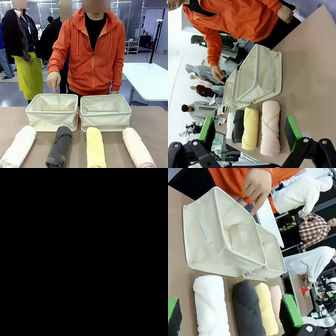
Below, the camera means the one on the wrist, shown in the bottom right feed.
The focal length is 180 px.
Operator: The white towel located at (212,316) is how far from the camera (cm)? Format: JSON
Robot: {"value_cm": 40}
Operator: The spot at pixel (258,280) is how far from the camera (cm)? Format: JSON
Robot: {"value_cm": 91}
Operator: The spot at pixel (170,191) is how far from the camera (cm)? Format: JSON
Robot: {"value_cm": 51}
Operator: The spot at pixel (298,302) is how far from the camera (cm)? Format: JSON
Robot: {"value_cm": 205}
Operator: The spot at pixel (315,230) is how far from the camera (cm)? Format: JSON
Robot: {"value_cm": 341}
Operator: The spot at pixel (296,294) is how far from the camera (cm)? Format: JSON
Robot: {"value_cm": 211}
